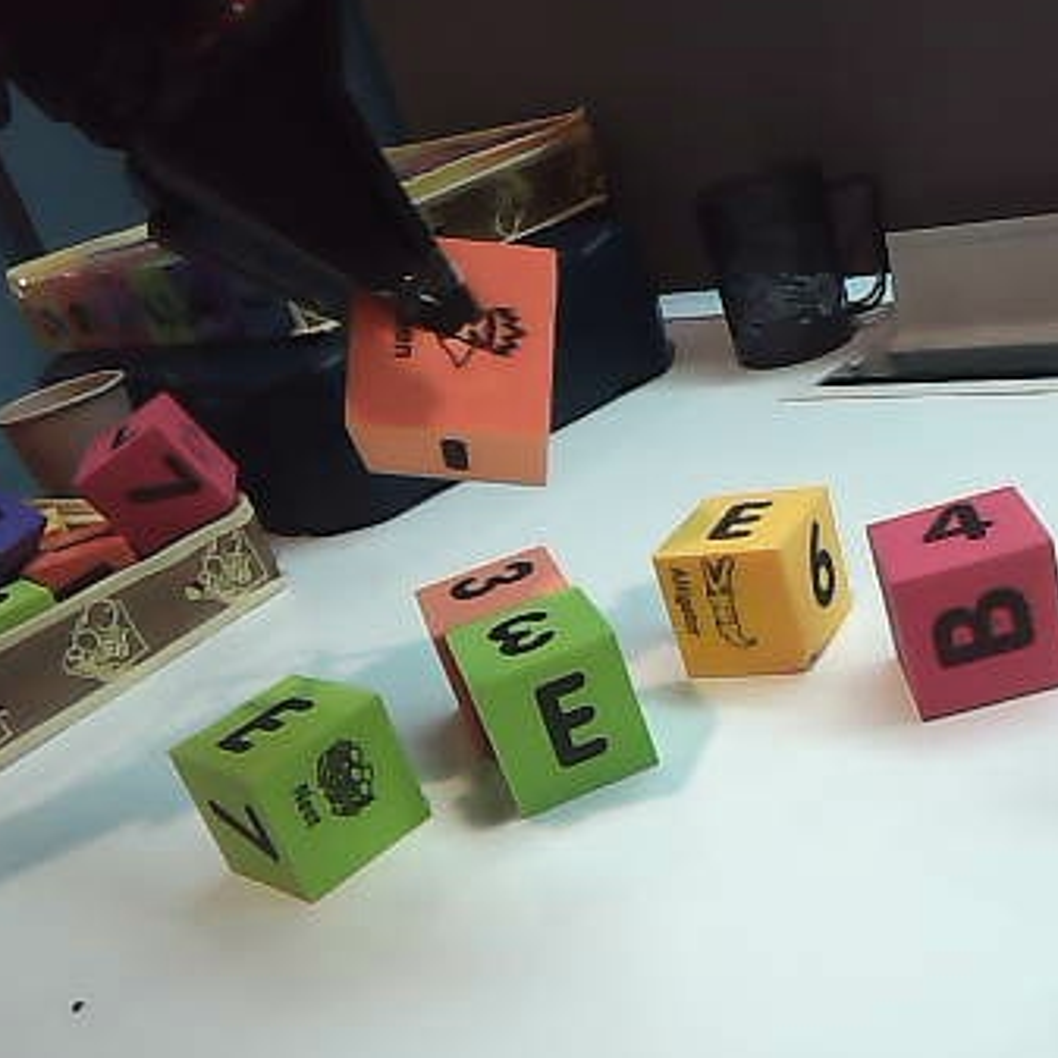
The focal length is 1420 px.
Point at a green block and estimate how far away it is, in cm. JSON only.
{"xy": [299, 780], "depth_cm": 44.4}
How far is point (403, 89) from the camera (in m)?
1.032
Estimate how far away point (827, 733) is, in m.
0.465
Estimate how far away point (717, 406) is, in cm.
81.2
